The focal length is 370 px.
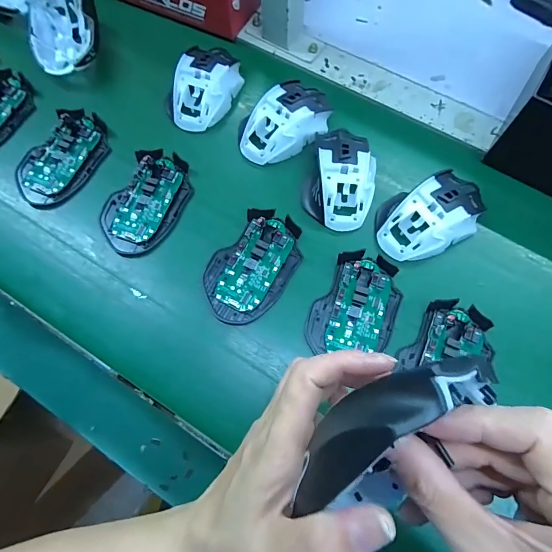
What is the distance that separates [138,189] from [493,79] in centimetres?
43.6

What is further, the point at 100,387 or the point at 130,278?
the point at 130,278

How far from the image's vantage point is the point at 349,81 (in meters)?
0.450

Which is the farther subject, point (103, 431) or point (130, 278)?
point (130, 278)

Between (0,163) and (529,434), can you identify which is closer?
(529,434)

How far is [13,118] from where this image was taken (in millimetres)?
422

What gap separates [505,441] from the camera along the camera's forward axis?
13.0 cm

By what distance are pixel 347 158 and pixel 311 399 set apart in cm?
26.5

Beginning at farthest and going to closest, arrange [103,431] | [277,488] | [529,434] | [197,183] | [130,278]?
1. [197,183]
2. [130,278]
3. [103,431]
4. [277,488]
5. [529,434]

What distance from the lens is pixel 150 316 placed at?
1.134ft

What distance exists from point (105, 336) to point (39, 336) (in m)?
0.056

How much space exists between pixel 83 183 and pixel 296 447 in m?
0.355

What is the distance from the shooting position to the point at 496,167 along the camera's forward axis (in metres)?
0.401

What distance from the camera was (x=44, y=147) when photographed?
0.397 m

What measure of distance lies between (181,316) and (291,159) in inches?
8.09

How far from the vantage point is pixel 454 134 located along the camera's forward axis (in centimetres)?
42.2

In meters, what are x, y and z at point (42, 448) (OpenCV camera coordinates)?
(-0.352, 0.260, 0.563)

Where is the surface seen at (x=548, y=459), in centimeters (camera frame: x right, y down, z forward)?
(8.9, 6.0, 12.1)

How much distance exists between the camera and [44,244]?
1.210 feet

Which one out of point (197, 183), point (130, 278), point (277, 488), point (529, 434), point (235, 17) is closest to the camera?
point (529, 434)

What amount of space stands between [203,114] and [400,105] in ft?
0.738

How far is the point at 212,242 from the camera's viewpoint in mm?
370

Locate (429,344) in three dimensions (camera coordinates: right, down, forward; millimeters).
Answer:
(133, 60, 324)
